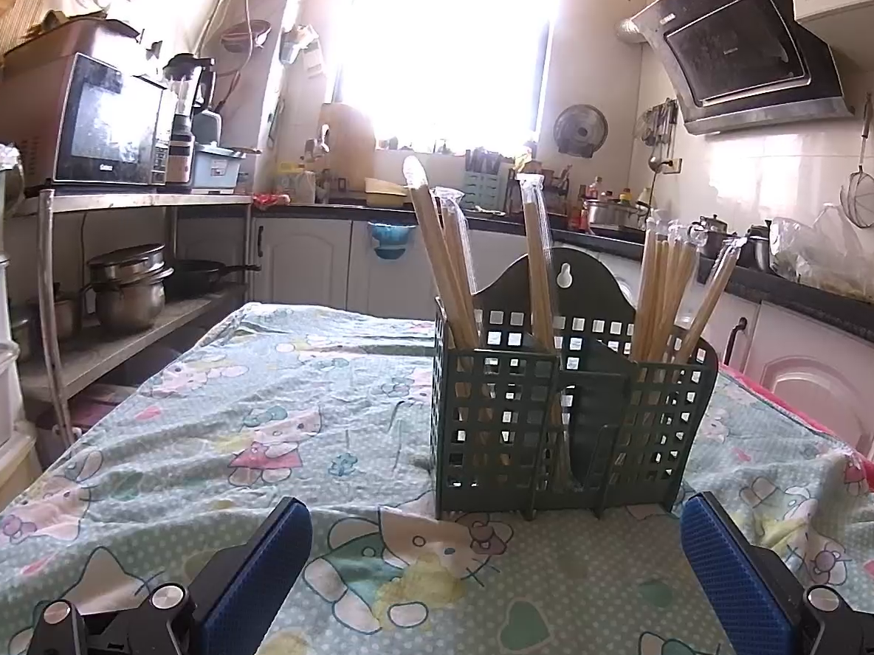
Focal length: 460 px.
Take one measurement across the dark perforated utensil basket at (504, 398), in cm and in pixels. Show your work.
True span ≈ 17.6 cm
Opposite edges: (571, 507), (579, 251)
Apparent span = √((579 − 571)² + (507 − 251)²) = 256 px
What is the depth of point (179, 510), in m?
0.22
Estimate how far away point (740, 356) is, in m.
0.76
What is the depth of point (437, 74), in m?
2.06
